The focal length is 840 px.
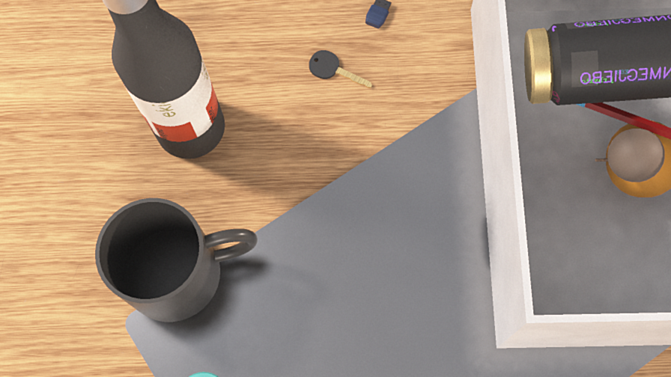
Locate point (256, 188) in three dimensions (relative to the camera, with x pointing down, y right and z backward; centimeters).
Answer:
(0.0, -6.6, -70.3)

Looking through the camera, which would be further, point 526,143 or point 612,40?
point 526,143

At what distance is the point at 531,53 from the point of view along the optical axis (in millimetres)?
603

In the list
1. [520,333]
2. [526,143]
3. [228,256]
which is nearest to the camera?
[520,333]

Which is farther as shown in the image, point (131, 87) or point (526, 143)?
point (526, 143)

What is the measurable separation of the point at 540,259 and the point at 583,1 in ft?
0.765

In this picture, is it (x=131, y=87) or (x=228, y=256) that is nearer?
(x=131, y=87)

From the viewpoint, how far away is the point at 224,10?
757 millimetres

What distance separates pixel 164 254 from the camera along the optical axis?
0.681 metres

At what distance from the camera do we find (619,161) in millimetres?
610

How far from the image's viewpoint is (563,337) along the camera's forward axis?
607 millimetres

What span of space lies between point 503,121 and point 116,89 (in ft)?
1.117

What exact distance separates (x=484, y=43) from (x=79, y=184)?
357mm

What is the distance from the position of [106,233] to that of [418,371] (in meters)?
0.258

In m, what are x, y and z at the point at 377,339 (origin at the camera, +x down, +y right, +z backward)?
(0.118, 0.033, -0.659)

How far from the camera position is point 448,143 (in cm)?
71.0

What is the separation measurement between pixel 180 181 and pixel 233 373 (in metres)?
0.167

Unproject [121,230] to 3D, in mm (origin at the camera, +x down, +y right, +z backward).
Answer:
(32, -162, -637)

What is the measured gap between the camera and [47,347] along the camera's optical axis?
665mm

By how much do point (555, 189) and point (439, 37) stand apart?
0.558 feet

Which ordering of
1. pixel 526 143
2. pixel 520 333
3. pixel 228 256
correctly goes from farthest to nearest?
pixel 526 143, pixel 228 256, pixel 520 333

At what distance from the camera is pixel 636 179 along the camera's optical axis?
0.614 metres

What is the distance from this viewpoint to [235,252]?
65.8cm
